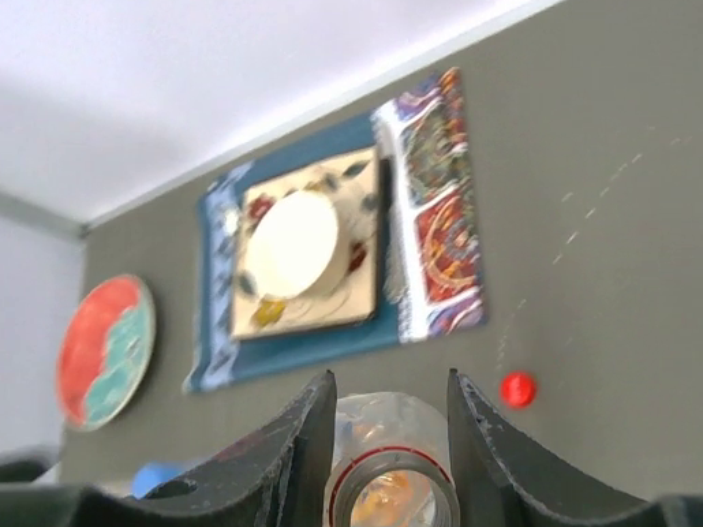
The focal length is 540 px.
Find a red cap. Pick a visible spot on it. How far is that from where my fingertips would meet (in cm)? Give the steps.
Where the fingertips would meet: at (394, 384), depth ≈ 14.9 cm
Red cap: at (519, 388), depth ≈ 46.2 cm
Forward = object depth − fingertip depth = 46.2 − 14.9 = 31.3 cm
Right of the fingertips ≈ 10.0 cm
Down from the fingertips ≈ 4.6 cm
Straight-line distance = √(forward² + right² + down²) = √(31.3² + 10.0² + 4.6²) = 33.2 cm
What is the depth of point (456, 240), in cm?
53.1
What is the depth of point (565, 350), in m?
0.46
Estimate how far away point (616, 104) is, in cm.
49.8
